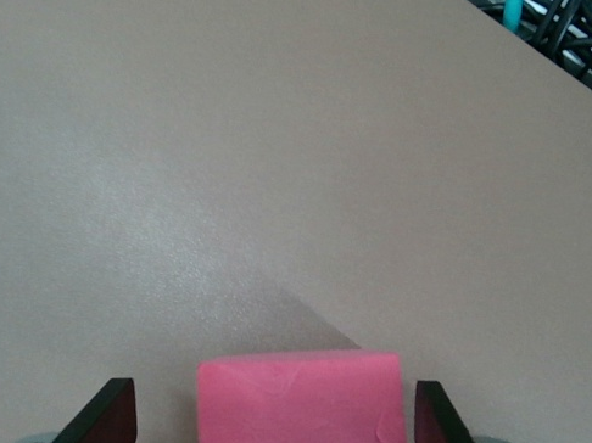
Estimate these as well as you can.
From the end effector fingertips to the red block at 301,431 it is 1.3 inches.
